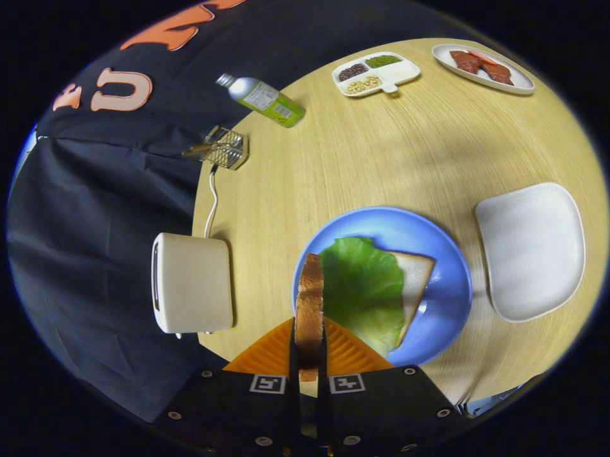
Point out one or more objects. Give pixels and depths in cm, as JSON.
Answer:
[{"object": "greens", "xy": [363, 292], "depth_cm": 19.6}, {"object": "bread slice", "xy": [310, 298], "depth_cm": 12.0}]

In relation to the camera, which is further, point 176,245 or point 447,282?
point 176,245

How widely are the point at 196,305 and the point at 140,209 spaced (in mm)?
816

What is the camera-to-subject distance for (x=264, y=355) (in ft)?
0.290

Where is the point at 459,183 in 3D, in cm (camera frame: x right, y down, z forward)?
(16.9, -6.0, 17.9)

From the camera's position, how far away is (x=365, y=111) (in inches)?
11.01

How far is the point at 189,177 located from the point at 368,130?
3.309 ft

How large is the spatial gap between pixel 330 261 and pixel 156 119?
3.173 ft

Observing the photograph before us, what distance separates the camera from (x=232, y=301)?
41.2 cm

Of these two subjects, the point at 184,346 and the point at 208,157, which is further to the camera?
the point at 184,346

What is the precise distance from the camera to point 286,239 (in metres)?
0.336

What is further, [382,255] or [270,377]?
[382,255]

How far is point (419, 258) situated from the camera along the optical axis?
183 millimetres

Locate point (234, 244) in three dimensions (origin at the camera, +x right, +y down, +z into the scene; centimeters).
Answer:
(-15.5, 4.0, 44.0)

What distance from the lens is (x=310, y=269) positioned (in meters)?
0.145

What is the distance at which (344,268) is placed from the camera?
212 millimetres

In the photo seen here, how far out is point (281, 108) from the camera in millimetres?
335

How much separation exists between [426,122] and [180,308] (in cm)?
52.2
